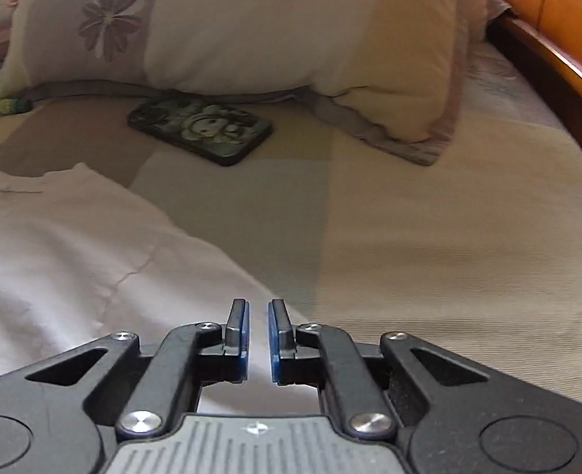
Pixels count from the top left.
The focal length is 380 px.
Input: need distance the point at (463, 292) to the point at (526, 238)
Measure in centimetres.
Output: 8.6 cm
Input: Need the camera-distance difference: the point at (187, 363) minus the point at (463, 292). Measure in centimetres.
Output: -15.6 cm
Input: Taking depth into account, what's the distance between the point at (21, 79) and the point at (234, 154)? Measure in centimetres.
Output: 41.0 cm
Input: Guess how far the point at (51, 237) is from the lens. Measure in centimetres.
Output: 26.8 cm
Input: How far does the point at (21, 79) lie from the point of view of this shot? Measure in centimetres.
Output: 45.7 cm
